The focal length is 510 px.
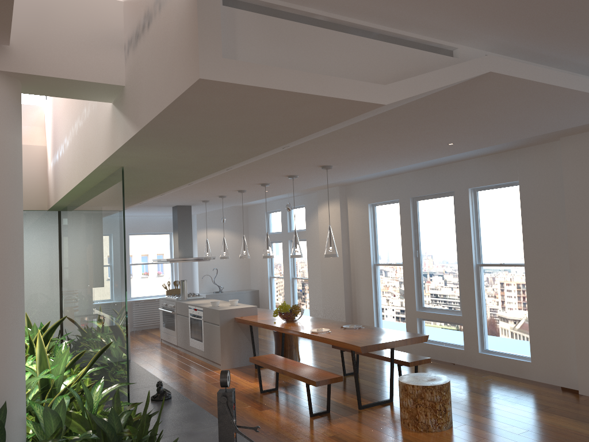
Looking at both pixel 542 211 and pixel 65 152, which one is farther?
pixel 542 211

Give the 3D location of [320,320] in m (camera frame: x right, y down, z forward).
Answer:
(0.34, 1.29, 6.58)

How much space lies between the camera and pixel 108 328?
3.97 m

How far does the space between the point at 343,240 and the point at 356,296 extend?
99 cm

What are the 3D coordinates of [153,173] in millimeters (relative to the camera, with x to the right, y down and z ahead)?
(-1083, -364, 3911)

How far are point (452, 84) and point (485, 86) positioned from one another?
35 cm

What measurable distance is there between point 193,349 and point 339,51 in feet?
21.9

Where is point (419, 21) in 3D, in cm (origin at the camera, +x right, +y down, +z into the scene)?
(60, -96, 245)

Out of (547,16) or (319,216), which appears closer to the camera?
(547,16)

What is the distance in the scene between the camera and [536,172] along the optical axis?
5.86 meters

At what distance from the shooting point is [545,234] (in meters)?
5.76

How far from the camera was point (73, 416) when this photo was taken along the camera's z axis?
288 centimetres

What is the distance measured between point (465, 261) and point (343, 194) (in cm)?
281

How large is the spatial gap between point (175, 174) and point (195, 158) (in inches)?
26.6

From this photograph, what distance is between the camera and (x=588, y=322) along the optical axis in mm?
5236

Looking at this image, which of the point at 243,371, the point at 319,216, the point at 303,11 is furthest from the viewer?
the point at 319,216

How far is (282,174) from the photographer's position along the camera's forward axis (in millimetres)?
5981

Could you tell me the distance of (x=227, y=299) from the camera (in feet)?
37.5

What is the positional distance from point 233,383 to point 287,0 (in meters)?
5.21

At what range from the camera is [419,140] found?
4.37 m

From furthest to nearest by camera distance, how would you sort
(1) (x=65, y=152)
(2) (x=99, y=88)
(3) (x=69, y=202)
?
(3) (x=69, y=202) > (1) (x=65, y=152) > (2) (x=99, y=88)

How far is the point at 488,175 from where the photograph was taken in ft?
21.0
